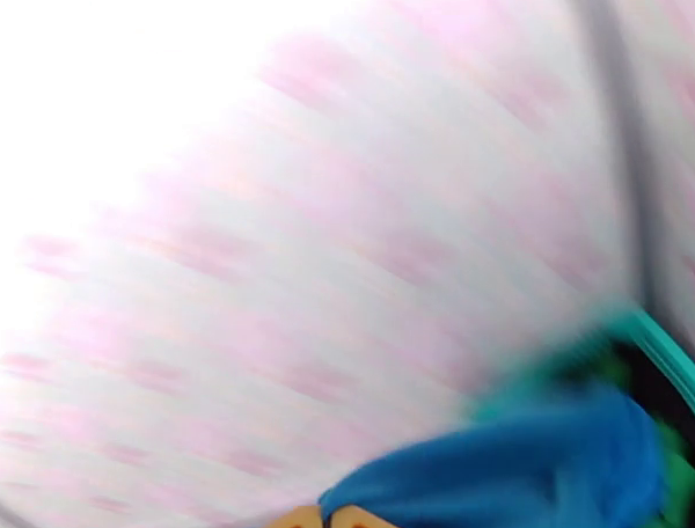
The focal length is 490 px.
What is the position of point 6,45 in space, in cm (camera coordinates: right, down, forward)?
(-30.4, -19.7, 31.6)

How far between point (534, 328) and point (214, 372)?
0.38 metres

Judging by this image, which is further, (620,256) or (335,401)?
(335,401)

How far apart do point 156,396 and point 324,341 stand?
233 millimetres

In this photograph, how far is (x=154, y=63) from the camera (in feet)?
1.15

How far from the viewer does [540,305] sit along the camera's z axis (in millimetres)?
518

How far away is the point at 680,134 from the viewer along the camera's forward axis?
0.34m

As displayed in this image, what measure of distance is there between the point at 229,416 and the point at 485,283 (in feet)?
1.16

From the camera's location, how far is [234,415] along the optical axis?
1.926ft

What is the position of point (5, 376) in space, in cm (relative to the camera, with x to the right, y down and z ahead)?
(-47.8, 15.7, 53.8)

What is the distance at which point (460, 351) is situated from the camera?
0.55 metres

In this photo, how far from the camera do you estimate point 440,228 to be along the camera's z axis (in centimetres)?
45.8

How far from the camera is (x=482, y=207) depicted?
1.467 ft

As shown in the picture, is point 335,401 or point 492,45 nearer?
point 492,45

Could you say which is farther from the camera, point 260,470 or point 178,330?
point 260,470

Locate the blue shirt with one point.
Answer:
(533, 476)

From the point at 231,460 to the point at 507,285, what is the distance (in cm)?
44.4

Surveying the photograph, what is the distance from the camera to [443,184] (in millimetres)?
432
